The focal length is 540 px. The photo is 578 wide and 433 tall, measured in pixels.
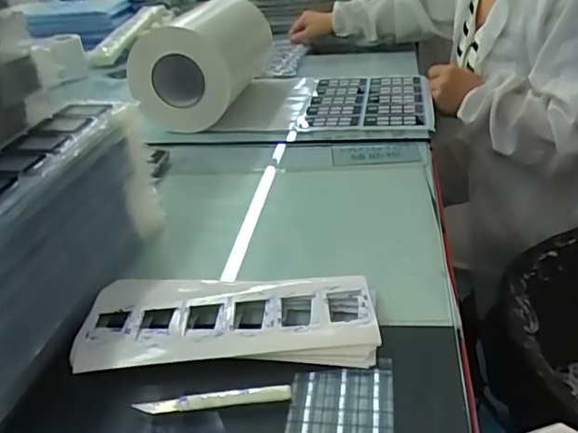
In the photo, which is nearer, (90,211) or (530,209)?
(90,211)

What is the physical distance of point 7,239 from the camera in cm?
37.5

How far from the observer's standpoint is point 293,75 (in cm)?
106.3

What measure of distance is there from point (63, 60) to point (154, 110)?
0.484 m

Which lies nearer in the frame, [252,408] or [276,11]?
[252,408]

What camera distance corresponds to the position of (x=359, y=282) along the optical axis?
0.455m

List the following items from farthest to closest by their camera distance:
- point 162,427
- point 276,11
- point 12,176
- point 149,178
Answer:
1. point 276,11
2. point 149,178
3. point 12,176
4. point 162,427

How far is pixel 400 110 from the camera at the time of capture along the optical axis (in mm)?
873

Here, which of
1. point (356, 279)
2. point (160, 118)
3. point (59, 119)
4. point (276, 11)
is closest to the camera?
point (356, 279)

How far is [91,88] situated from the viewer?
1.253 meters

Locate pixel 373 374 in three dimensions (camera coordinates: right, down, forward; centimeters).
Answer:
(6.2, 11.5, 39.0)

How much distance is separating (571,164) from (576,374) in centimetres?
40.3

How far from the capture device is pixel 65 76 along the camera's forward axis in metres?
1.201

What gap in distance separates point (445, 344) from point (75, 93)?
1.088 metres

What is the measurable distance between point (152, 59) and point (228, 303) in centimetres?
50.5

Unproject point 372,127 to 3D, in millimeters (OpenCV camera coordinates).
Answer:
(122, -131, 788)

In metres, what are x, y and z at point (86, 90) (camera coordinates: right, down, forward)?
(-0.470, -0.293, 1.247)

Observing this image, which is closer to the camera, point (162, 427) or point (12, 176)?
point (162, 427)

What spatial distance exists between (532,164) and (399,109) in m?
0.227

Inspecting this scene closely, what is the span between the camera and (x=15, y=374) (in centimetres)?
39.0

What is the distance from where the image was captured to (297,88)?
39.52 inches

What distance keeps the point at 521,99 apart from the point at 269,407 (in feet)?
2.216

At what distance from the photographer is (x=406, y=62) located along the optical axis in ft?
4.306
